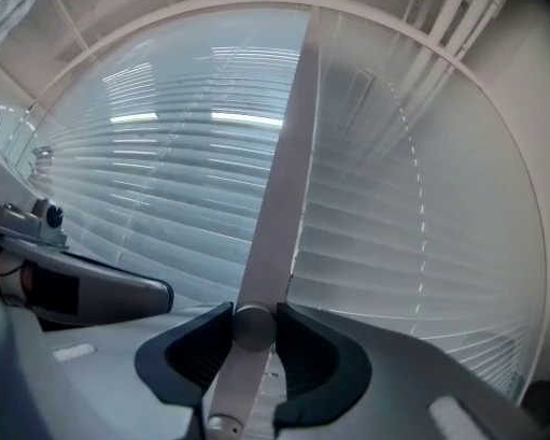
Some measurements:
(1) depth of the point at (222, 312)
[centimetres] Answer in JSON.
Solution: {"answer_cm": 8.4}
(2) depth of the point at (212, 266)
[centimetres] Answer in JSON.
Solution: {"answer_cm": 14.6}
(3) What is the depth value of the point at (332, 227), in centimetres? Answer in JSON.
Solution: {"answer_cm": 16.4}
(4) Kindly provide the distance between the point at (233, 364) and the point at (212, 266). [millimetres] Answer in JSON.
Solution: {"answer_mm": 87}
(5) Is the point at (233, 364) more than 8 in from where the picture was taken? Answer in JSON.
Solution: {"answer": false}
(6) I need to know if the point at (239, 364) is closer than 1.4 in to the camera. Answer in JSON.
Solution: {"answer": false}
